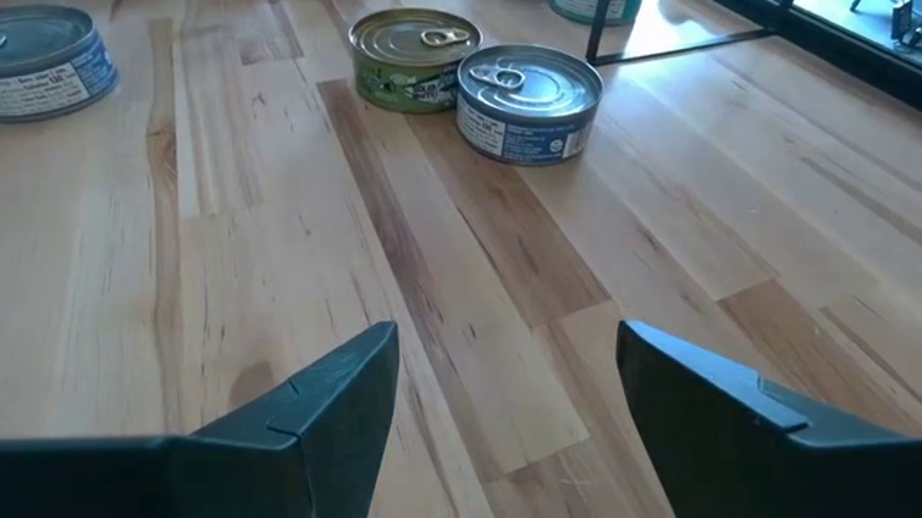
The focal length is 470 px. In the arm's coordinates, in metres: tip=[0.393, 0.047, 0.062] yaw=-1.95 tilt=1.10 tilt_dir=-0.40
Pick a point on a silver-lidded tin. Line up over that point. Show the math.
Silver-lidded tin: at (59, 74)
Going straight down, the gripper lands at: (495, 455)
Gap right in the picture ≈ -0.246 m
Gap up in the picture ≈ 0.199 m
Picture right, in the arm's axes = (cos(yaw), sin(yaw)) = (cos(-1.95), sin(-1.95)) = (-0.370, -0.929)
Picture up, in the arm's axes = (-sin(yaw), cos(yaw)) = (0.929, -0.370)
Move = gap right × picture right + gap up × picture up = -0.246 × (-0.370, -0.929) + 0.199 × (0.929, -0.370) = (0.276, 0.155) m
Target = tip + move = (0.393, 0.047) + (0.276, 0.155) = (0.669, 0.202) m
Length of the move = √(0.276² + 0.155²) = 0.317 m
Lined up to begin with (within 0.02 m)? 0.317 ≥ 0.02, so no
